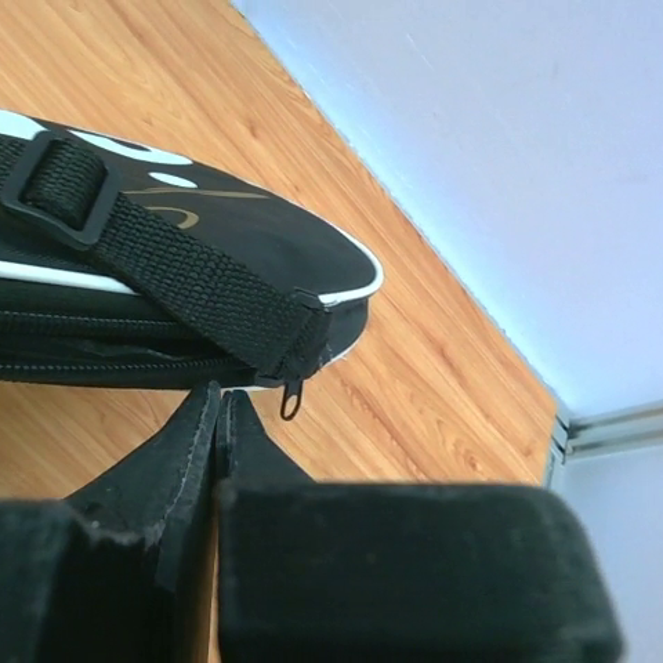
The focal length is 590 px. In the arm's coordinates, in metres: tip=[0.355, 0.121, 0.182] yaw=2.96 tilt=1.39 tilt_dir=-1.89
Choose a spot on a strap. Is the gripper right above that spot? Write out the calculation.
Strap: pixel (120, 235)
Spot straight below the gripper: (220, 399)
Error right in the picture: about -0.040 m
Error up in the picture: about 0.019 m
Picture right, in the arm's axes = (cos(yaw), sin(yaw)) = (cos(2.96), sin(2.96)) = (-0.984, 0.181)
Picture up, in the arm's axes = (-sin(yaw), cos(yaw)) = (-0.181, -0.984)
Move = error right * picture right + error up * picture up = -0.040 * (-0.984, 0.181) + 0.019 * (-0.181, -0.984) = (0.036, -0.026) m
New position = tip + move = (0.355, 0.121) + (0.036, -0.026) = (0.391, 0.095) m
Length of the move = sqrt(0.036^2 + (-0.026)^2) = 0.044 m
Lined up (within 0.02 m)? 0.044 >= 0.02, so no
